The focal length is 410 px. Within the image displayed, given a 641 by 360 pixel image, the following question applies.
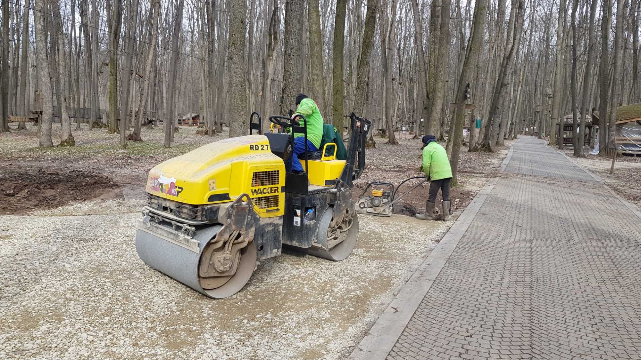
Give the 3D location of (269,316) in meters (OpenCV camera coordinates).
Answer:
(-0.48, 1.29, 3.90)

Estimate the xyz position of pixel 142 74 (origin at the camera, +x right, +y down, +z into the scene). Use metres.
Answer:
(-14.30, -8.47, 33.09)

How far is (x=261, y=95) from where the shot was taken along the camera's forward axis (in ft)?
97.3

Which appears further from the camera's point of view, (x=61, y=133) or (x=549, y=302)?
(x=61, y=133)

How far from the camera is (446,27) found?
43.2ft

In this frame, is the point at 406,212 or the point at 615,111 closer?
the point at 406,212

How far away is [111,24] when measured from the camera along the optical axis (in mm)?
23516

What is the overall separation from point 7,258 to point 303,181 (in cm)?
365

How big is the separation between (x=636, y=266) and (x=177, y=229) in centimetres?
603

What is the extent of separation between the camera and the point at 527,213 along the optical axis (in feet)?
29.6

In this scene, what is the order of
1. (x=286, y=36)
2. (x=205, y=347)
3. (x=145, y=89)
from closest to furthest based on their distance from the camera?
(x=205, y=347) < (x=286, y=36) < (x=145, y=89)

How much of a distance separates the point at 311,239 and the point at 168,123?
643 inches

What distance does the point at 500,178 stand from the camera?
14.5m

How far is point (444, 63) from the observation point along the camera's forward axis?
45.2ft

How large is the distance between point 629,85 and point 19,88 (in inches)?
2704

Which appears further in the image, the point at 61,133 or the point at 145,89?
the point at 145,89

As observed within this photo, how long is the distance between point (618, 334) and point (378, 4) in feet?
60.4

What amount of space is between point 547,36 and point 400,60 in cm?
1478

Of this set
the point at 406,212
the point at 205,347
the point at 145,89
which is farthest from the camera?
the point at 145,89

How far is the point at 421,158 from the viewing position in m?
19.6

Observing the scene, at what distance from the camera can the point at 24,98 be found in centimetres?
3041

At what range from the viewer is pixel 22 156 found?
46.2 ft

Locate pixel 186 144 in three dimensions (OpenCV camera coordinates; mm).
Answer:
(-7146, -1895, 21953)
